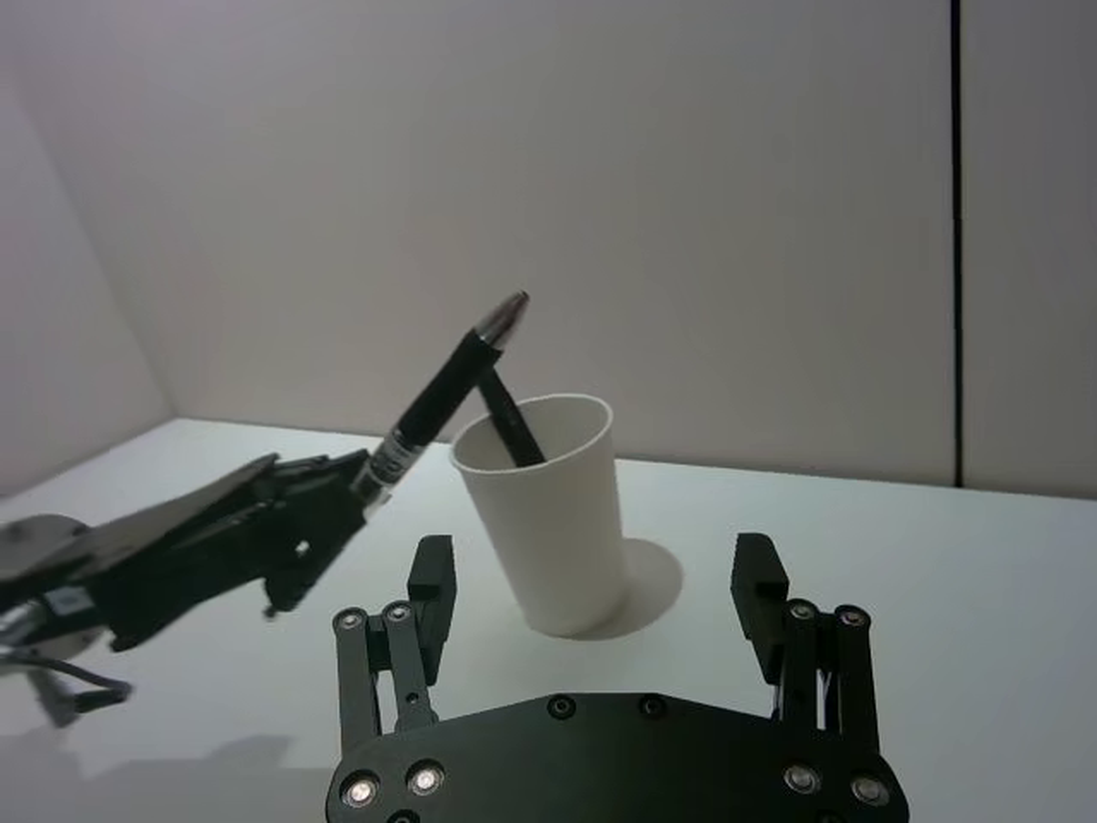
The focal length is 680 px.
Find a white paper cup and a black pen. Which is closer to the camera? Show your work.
White paper cup: at (551, 513), depth ~ 33.0 cm
Black pen: at (482, 347), depth ~ 18.2 cm
Depths: 18.2 < 33.0
Closer: black pen
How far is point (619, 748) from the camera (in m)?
0.114
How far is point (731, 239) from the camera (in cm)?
42.7
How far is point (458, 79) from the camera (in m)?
0.479
